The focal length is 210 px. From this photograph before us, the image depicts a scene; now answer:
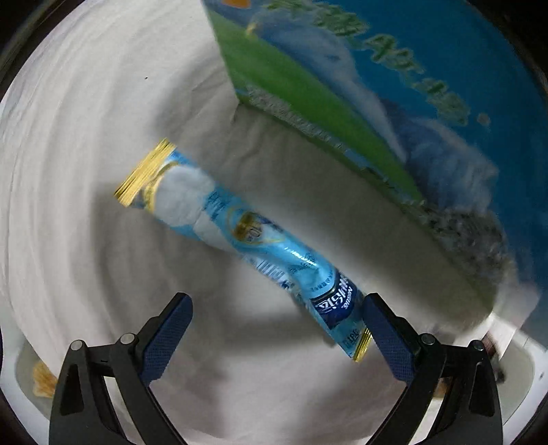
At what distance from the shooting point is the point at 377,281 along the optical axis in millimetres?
115

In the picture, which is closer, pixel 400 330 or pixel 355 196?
pixel 400 330

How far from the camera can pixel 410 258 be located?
0.114 metres

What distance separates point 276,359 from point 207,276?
0.211ft

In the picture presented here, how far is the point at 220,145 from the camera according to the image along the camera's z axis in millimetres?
115

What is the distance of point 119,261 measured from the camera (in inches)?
4.28

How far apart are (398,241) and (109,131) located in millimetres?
221

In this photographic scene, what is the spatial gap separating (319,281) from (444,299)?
108 millimetres

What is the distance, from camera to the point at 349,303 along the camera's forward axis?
9.9 cm

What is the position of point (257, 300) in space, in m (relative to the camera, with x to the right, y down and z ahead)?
(-0.010, 0.038, 0.109)

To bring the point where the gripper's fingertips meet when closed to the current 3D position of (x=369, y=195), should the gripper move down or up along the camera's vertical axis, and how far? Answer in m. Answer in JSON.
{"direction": "up", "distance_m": 0.055}

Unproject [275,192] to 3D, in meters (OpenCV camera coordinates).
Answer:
(0.000, -0.020, 0.112)

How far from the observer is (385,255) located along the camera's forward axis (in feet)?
0.375

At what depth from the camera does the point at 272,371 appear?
10.8 centimetres

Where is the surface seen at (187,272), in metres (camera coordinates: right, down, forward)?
(-0.050, 0.024, 0.110)

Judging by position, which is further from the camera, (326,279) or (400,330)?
(326,279)

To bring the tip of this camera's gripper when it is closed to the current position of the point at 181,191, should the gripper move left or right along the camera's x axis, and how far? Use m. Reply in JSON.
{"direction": "left", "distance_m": 0.047}

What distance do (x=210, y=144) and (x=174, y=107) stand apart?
0.044 m

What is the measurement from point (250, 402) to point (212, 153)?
0.548 ft

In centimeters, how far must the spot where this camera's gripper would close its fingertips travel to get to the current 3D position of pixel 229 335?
4.4

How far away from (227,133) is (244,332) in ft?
0.385

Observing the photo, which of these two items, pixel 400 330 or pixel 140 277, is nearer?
pixel 400 330

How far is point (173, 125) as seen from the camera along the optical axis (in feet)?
0.376

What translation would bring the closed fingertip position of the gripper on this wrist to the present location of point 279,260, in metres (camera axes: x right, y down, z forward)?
(0.002, -0.020, -0.032)

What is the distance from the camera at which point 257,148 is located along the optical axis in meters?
0.112
